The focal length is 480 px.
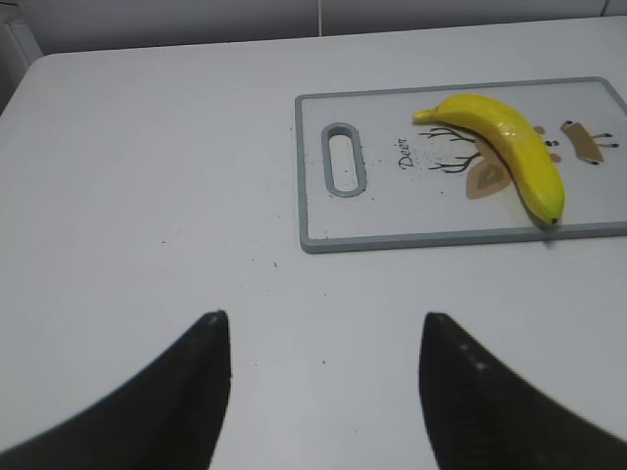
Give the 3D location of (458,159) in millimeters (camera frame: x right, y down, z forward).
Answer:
(141, -61, 479)

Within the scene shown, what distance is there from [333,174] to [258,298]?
0.497 feet

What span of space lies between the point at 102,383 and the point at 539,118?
48.1 cm

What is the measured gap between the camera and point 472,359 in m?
0.093

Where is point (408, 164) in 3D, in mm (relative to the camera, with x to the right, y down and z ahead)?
(91, -56, 478)

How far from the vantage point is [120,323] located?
38.2 cm

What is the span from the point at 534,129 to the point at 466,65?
0.451 ft

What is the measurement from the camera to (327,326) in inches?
14.67

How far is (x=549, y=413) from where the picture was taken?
0.249ft

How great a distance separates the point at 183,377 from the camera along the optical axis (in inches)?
3.39

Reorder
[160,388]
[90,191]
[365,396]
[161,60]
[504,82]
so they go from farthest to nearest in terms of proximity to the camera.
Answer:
[161,60]
[504,82]
[90,191]
[365,396]
[160,388]

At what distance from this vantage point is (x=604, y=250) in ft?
1.345

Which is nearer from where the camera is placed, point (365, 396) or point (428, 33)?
point (365, 396)

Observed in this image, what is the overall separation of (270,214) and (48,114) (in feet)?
1.031

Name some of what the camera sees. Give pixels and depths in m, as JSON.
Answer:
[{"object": "board", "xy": [392, 229], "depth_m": 0.425}]

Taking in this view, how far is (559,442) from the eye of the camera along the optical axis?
0.068m

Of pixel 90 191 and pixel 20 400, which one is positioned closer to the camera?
pixel 20 400

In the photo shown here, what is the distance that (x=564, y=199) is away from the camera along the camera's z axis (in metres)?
0.411
